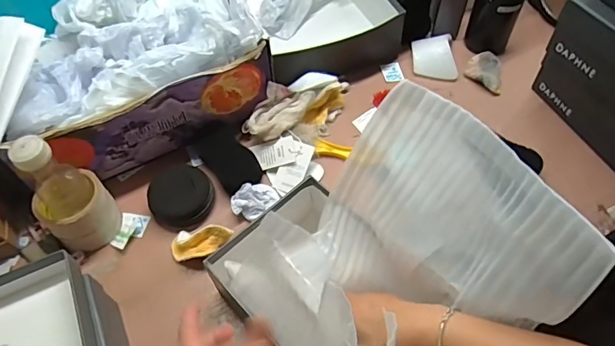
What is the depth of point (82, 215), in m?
0.592
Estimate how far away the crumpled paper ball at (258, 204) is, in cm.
65.7
